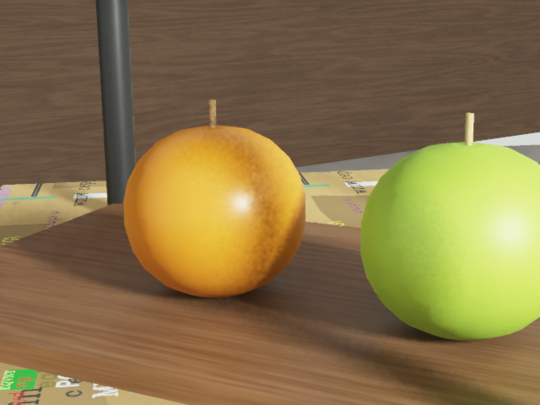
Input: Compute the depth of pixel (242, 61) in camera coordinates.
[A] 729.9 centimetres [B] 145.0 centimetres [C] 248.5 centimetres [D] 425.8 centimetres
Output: D
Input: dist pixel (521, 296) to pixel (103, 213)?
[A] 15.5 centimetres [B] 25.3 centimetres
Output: B
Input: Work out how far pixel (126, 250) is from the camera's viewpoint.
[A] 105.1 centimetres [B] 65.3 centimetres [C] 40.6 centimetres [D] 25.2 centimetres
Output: C
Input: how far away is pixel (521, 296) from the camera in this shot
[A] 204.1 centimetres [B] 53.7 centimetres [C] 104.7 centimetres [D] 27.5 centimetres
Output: D
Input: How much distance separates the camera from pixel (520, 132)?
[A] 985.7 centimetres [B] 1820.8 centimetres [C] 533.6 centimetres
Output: C
